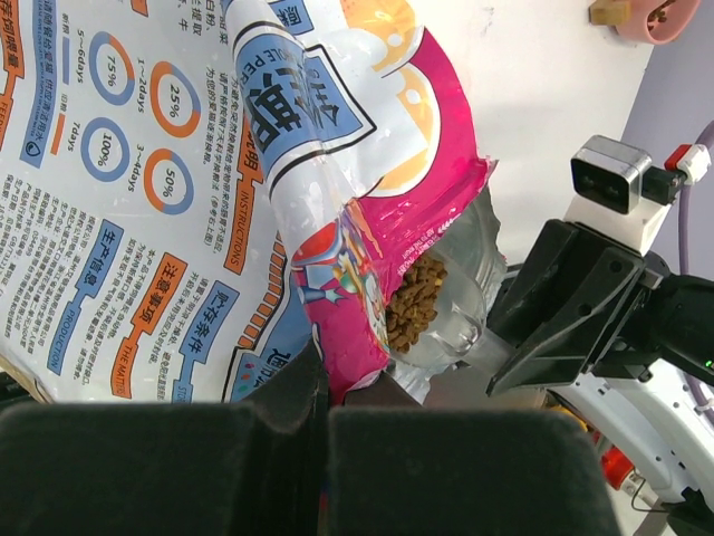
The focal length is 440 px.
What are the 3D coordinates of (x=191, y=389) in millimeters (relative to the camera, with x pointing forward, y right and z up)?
(169, -66, -45)

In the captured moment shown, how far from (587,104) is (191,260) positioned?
63.1 centimetres

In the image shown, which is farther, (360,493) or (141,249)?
(141,249)

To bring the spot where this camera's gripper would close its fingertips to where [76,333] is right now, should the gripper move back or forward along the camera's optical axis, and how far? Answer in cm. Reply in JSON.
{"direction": "forward", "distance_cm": 3.7}

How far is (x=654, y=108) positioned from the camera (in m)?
0.676

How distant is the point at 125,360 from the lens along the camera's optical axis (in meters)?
0.179

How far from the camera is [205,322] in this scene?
17.1 centimetres

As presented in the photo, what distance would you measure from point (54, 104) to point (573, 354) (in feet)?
1.076

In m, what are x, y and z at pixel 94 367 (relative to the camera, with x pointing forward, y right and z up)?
(0.184, -0.113, -0.040)

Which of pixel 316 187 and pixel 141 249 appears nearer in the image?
pixel 316 187

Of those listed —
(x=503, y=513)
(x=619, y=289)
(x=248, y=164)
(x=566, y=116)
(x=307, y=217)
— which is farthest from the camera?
(x=566, y=116)

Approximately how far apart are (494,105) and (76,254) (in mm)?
481

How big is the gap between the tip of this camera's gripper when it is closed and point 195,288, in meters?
0.065

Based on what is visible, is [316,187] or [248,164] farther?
[248,164]

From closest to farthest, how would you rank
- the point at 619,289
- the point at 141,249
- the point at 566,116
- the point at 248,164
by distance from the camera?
1. the point at 248,164
2. the point at 141,249
3. the point at 619,289
4. the point at 566,116

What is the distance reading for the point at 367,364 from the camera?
0.098 m

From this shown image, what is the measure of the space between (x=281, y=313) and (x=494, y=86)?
461 millimetres

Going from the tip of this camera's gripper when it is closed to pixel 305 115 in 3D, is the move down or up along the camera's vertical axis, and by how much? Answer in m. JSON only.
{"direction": "up", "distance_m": 0.059}

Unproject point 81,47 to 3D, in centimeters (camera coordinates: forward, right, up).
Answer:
(17.1, -11.0, 8.9)

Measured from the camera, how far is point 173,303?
0.175 m

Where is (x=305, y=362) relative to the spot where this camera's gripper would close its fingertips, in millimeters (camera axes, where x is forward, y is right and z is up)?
(-45, -7, -2)

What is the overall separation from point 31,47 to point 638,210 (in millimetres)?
340

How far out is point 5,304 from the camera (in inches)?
7.63

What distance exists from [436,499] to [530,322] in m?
0.315

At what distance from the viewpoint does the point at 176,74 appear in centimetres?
15.8

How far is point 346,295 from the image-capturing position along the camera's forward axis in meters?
0.103

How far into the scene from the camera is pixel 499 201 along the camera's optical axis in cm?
60.5
